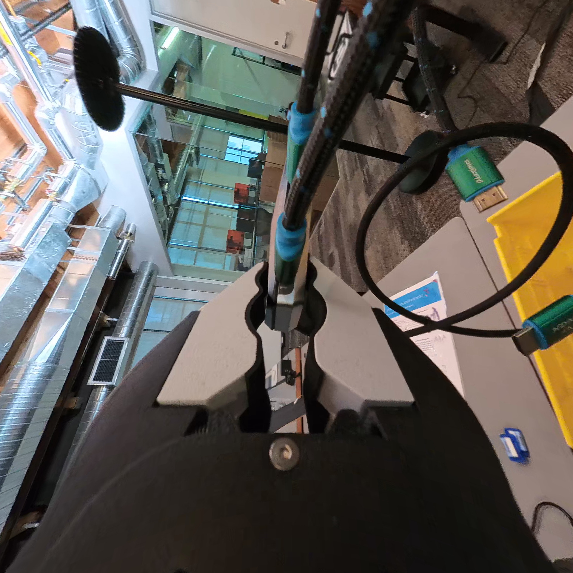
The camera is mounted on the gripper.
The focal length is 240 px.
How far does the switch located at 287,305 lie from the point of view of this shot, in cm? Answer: 10.7cm
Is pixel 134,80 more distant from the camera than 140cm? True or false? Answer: true
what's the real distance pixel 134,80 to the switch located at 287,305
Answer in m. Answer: 3.692m
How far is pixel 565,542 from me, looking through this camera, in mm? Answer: 312mm
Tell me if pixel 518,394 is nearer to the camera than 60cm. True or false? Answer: true
